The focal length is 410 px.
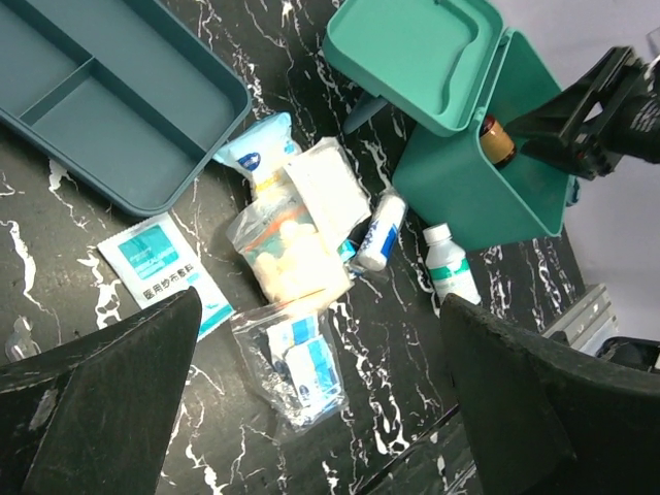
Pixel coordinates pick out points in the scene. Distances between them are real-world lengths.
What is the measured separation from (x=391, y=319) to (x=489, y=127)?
0.988ft

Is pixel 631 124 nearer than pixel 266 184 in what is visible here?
No

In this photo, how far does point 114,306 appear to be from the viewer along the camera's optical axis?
29.2 centimetres

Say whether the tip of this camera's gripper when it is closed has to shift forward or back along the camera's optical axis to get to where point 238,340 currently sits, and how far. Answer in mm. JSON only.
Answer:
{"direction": "forward", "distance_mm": 175}

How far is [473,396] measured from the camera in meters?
0.12

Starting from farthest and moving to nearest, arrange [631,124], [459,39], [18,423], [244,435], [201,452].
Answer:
[459,39], [631,124], [244,435], [201,452], [18,423]

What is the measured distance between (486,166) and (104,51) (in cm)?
34.5

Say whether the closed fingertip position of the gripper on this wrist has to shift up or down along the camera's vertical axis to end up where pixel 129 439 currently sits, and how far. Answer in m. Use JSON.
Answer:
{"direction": "down", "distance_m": 0.027}

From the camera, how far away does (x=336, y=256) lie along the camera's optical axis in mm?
377

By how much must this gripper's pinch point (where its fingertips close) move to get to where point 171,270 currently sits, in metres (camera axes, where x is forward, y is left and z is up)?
(0.167, 0.116, 0.003)

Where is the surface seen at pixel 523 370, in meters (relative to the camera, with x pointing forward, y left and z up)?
(0.087, -0.043, -0.026)

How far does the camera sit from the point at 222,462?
31.5cm

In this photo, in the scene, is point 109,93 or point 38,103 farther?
point 109,93

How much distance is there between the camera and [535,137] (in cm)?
42.7

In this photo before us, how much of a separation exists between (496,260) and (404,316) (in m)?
0.20

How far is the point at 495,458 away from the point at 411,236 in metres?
0.39

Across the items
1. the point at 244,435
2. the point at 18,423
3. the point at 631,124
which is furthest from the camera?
the point at 631,124

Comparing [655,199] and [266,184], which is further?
[655,199]

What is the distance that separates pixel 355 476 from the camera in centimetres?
38.0

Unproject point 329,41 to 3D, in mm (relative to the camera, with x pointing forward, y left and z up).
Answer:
(344, -6, 178)

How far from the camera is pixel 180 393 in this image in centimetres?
13.3

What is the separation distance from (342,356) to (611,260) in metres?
0.60

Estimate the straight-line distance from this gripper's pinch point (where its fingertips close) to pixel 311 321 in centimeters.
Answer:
21.3

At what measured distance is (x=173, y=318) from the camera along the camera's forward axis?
125 mm

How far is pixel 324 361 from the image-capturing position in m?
0.36

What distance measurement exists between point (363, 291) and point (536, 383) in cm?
34.5

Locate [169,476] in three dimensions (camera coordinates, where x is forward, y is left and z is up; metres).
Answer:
(0.292, 0.112, -0.165)
